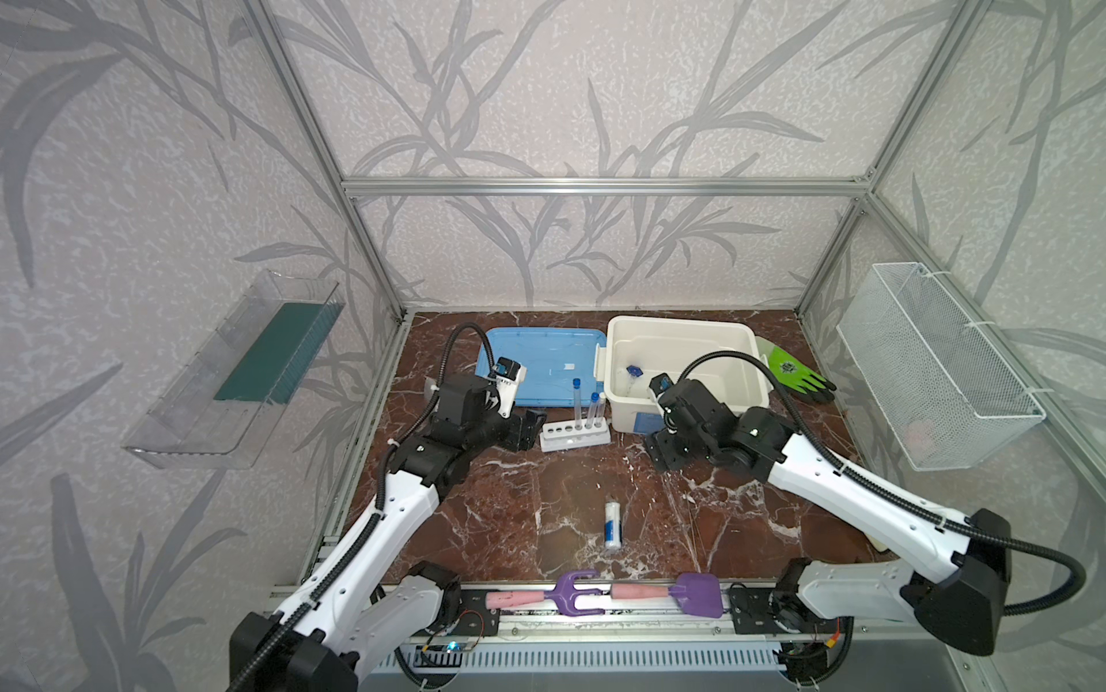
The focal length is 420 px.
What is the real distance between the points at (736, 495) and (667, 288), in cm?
60.1
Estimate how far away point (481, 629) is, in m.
0.732
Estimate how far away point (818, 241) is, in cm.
112.3
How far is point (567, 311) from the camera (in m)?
1.257
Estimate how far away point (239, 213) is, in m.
0.716
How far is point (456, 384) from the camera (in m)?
0.599
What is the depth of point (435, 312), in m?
1.255
